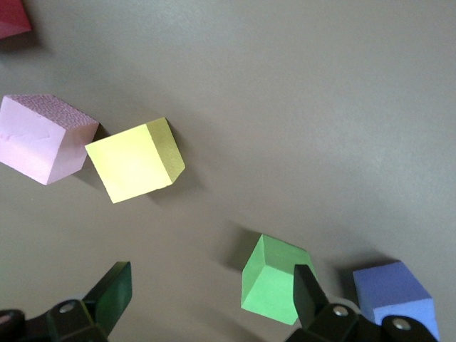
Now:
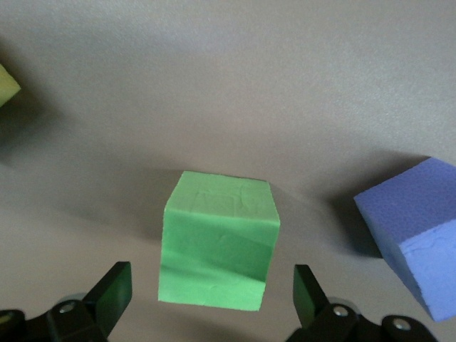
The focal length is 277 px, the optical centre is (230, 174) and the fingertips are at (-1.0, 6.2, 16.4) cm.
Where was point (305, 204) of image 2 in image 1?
[325, 270]
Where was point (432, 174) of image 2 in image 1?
[399, 271]
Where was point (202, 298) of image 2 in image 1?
[265, 311]
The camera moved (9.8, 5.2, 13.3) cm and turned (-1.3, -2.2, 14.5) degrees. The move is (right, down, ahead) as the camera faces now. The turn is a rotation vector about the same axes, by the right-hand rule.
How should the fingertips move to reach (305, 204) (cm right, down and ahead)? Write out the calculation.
Same point in image 1: (325, 270)
Lens distortion: small
With the camera's turn undone = (325, 270) rotated by (1.3, 2.2, -14.5) degrees = (357, 236)
Shift in x = 357 - 305 = 52 px
Pixels from centre = 357 - 230 = 127 px
Depth = (focal length * move right - pixels from centre * move ahead) / shift = (277 * 9.8 - 127 * 13.3) / 52 = (2714.6 - 1689.1) / 52 = 1025.5 / 52 = 19.7 cm
Right of the camera = (x - centre x) * depth / focal length = (305 - 230) * 19.7 / 277 = 5.3 cm
Down from the camera = (y - centre y) * depth / focal length = (204 - 174) * 19.7 / 277 = 2.1 cm
From the fingertips = (right, down, depth) - fingertips = (5.3, 2.1, 19.7) - (-1.0, 6.2, 16.4) = (6.3, -4.1, 3.3) cm
Between the fingers? no
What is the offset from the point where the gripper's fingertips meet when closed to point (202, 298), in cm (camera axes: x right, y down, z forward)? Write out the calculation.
Same point in image 1: (265, 311)
Lens distortion: small
With the camera's turn undone = (265, 311) rotated by (1.3, 2.2, -14.5) degrees = (308, 290)
Shift in x = 308 - 202 = 106 px
Pixels from centre = 308 - 230 = 78 px
Depth = (focal length * move right - pixels from centre * move ahead) / shift = (277 * 9.8 - 78 * 13.3) / 106 = (2714.6 - 1037.4) / 106 = 1677.2 / 106 = 15.8 cm
Right of the camera = (x - centre x) * depth / focal length = (202 - 230) * 15.8 / 277 = -1.6 cm
Down from the camera = (y - centre y) * depth / focal length = (298 - 174) * 15.8 / 277 = 7.1 cm
From the fingertips = (right, down, depth) - fingertips = (-1.6, 7.1, 15.8) - (-1.0, 6.2, 16.4) = (-0.6, 0.9, -0.6) cm
Between the fingers? yes
